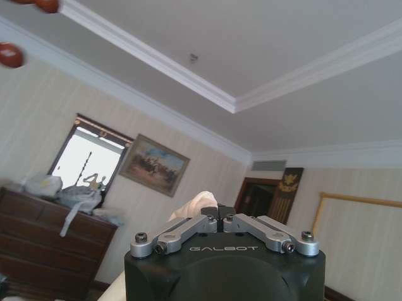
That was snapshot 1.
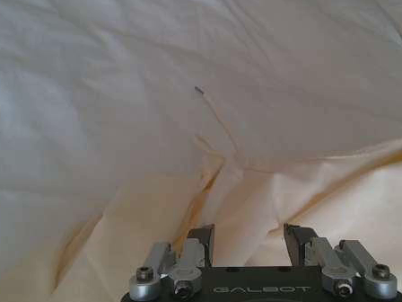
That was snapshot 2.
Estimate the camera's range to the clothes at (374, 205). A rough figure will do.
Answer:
about 1 foot
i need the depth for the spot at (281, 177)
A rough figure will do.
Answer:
about 1 foot
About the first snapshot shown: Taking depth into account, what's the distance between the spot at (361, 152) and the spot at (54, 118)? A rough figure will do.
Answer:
about 11 feet
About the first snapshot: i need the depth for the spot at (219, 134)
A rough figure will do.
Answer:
about 12 feet
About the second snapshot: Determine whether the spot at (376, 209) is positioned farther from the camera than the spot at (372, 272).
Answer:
yes
